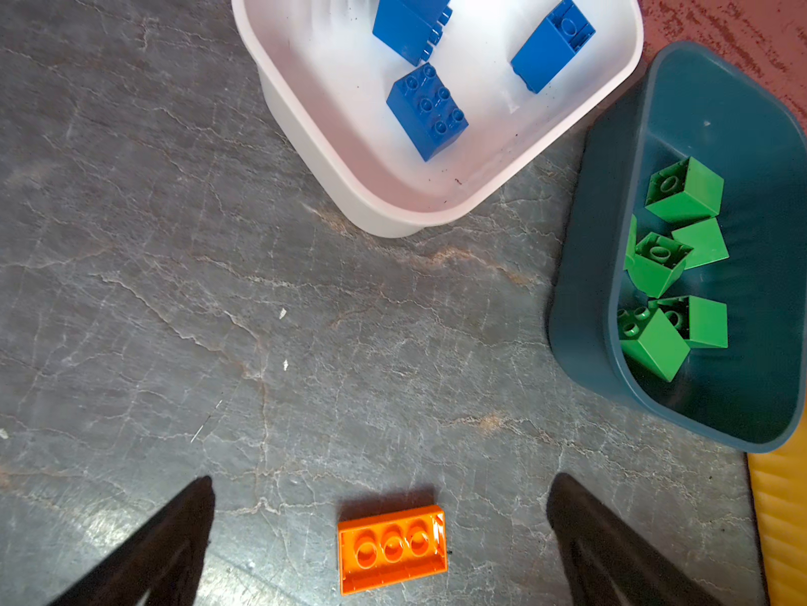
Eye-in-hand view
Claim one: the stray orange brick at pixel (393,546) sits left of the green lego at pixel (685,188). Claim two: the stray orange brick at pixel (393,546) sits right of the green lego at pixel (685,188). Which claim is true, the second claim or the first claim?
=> the first claim
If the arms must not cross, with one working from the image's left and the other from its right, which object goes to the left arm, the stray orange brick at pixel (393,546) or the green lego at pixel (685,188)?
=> the stray orange brick
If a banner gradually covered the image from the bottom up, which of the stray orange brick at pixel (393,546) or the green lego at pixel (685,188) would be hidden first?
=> the stray orange brick
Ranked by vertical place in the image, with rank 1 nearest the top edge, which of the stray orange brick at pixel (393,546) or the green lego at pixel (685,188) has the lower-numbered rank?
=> the green lego
